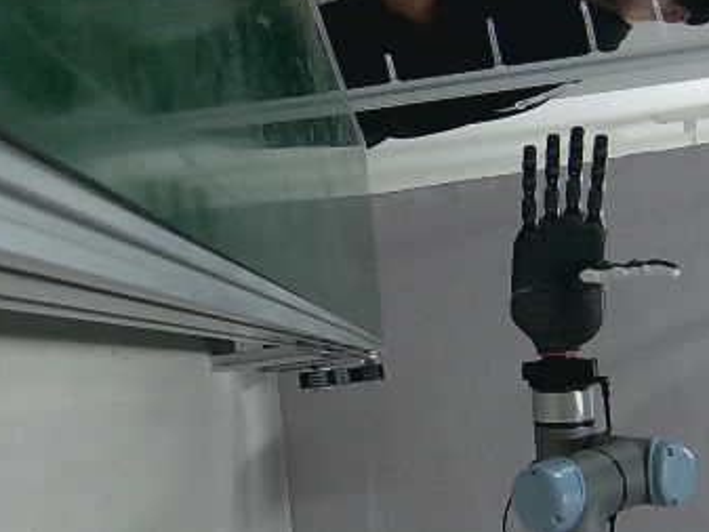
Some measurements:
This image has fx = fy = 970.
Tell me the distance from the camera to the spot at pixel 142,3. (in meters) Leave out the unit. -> 0.27
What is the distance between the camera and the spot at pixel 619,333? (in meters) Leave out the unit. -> 1.54
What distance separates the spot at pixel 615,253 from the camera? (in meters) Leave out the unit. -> 1.55
